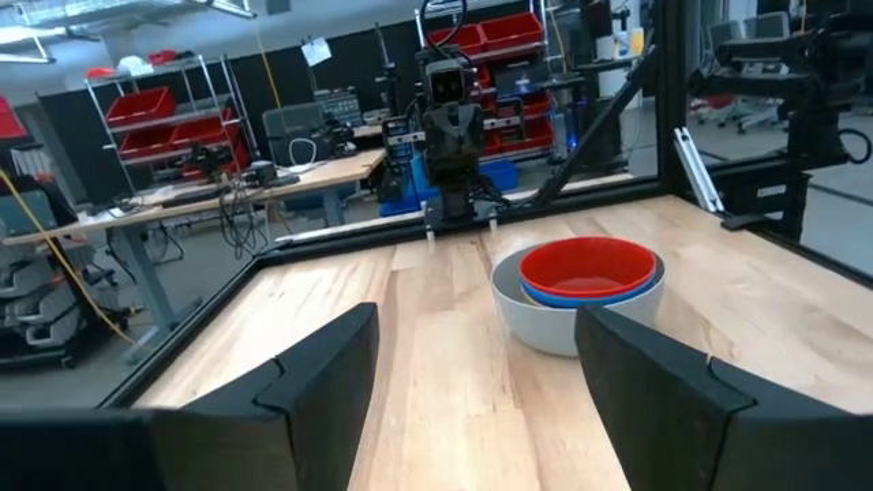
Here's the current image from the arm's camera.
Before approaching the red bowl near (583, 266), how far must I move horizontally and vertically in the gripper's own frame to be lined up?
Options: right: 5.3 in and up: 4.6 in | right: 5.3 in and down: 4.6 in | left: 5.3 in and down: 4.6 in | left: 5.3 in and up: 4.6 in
right: 5.3 in and down: 4.6 in
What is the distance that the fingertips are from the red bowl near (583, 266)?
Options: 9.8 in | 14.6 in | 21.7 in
14.6 in
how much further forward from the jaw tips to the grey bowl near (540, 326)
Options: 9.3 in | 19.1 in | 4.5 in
9.3 in
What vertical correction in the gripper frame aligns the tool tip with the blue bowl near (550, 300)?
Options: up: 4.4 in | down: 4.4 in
down: 4.4 in
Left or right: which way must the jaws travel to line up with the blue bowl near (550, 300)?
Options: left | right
right
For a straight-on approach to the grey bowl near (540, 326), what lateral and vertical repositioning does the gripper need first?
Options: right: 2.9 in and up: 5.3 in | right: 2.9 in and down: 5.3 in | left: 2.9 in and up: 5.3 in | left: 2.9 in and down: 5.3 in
right: 2.9 in and down: 5.3 in
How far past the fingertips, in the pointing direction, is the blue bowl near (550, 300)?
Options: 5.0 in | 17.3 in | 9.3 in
9.3 in
